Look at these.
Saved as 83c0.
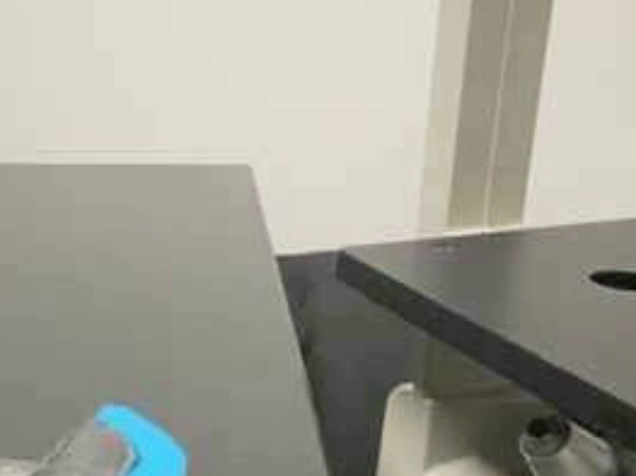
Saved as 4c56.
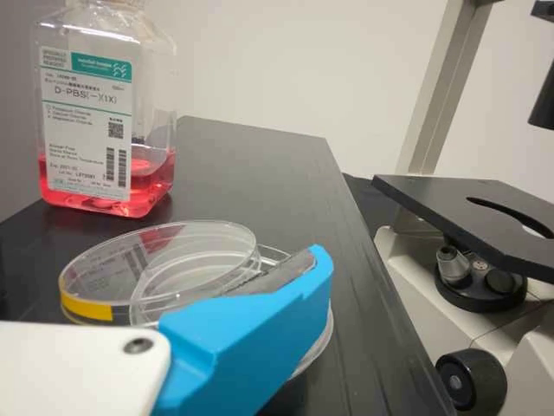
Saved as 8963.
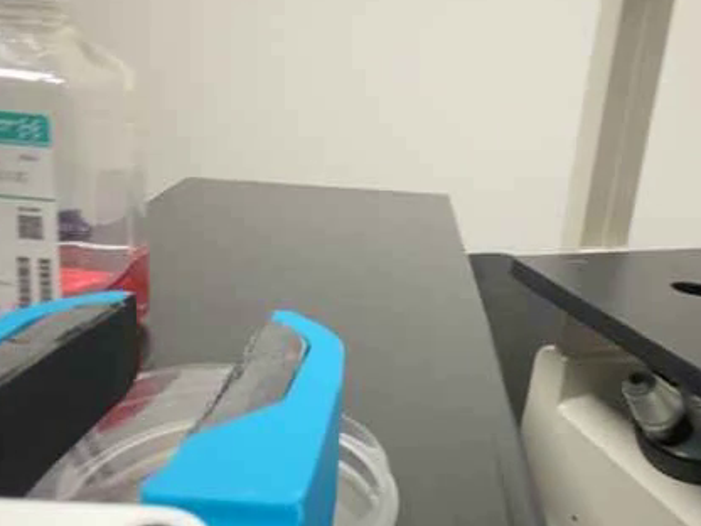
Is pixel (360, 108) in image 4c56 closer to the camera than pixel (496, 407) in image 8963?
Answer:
No.
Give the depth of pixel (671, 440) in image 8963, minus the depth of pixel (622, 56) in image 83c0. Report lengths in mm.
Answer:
-707 mm.
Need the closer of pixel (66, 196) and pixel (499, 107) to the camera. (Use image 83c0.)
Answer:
Pixel (499, 107).
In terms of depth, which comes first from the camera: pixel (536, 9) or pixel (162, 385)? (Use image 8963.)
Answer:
Pixel (162, 385).
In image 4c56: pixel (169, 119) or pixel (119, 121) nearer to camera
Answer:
Pixel (119, 121).
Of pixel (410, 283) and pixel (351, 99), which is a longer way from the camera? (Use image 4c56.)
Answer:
Pixel (351, 99).
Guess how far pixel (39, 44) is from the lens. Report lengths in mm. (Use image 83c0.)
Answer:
1025 mm.
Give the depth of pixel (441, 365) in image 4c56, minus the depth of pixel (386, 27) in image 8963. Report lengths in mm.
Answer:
-738 mm.
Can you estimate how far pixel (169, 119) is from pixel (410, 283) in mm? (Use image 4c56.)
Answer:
283 mm.
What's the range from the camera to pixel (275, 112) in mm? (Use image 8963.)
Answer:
1085 mm.
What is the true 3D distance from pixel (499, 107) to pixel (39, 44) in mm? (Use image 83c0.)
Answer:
673 mm.
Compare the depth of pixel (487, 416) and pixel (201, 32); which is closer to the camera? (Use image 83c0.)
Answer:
Pixel (487, 416).
